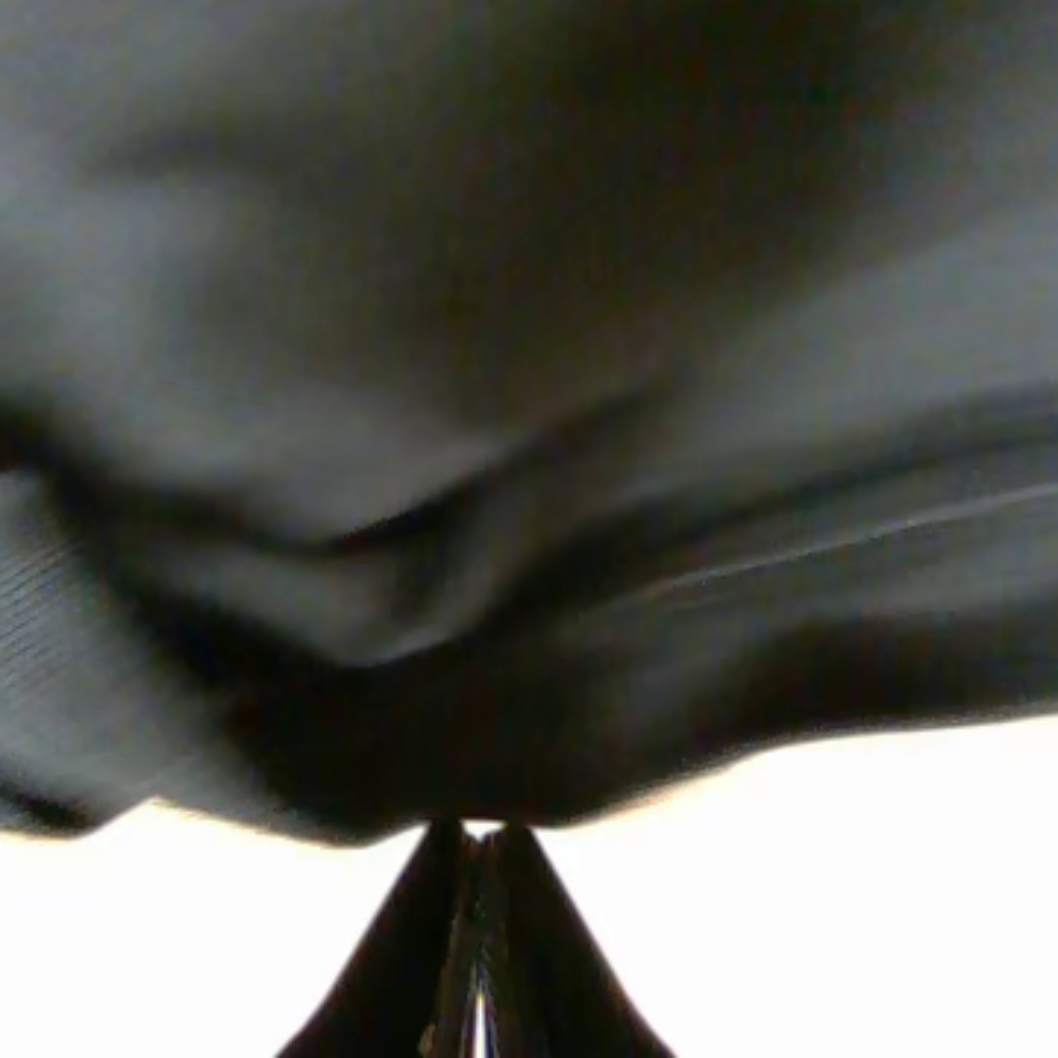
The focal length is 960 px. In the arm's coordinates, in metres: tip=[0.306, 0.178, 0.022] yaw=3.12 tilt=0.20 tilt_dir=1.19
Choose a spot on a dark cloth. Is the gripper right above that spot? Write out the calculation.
Dark cloth: pixel (330, 421)
Spot straight below the gripper: (494, 662)
Offset right in the picture: about -0.018 m
Offset up in the picture: about 0.033 m
Picture right, in the arm's axes = (cos(yaw), sin(yaw)) = (cos(3.12), sin(3.12)) = (-1.000, 0.022)
Picture up, in the arm's axes = (-sin(yaw), cos(yaw)) = (-0.022, -1.000)
Move = offset right * picture right + offset up * picture up = -0.018 * (-1.000, 0.022) + 0.033 * (-0.022, -1.000) = (0.017, -0.033) m
New position = tip + move = (0.306, 0.178) + (0.017, -0.033) = (0.323, 0.145) m
Distance to move = sqrt(0.017^2 + (-0.033)^2) = 0.037 m
Lined up (within 0.02 m)? 0.037 >= 0.02, so no
